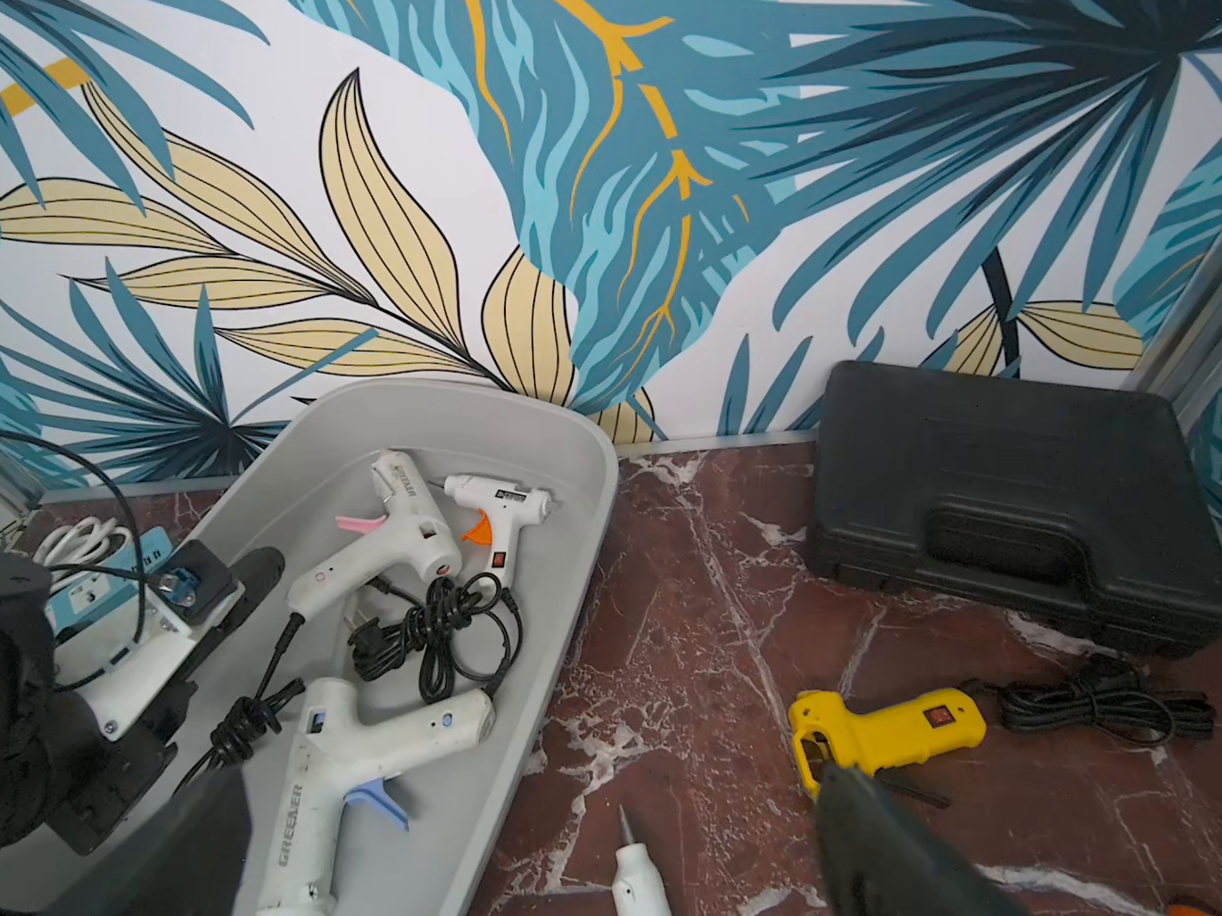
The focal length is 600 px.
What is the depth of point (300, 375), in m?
0.602
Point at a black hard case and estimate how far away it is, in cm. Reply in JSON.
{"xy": [1011, 506], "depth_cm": 41.8}
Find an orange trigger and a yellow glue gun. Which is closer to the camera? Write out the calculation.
Orange trigger: pixel (480, 536), depth ≈ 54.5 cm
Yellow glue gun: pixel (879, 737), depth ≈ 38.0 cm
Comparison: 38.0 < 54.5
Closer: yellow glue gun
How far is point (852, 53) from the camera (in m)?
0.392
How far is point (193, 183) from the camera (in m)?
0.480
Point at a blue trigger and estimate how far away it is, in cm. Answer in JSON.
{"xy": [380, 800], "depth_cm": 40.3}
